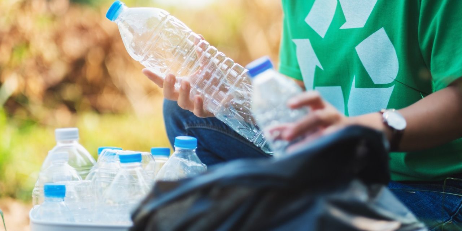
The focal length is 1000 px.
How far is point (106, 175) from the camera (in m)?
1.553
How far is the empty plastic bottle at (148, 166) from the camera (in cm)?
158.5
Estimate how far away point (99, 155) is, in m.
1.604
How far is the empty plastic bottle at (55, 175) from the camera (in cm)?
164.0
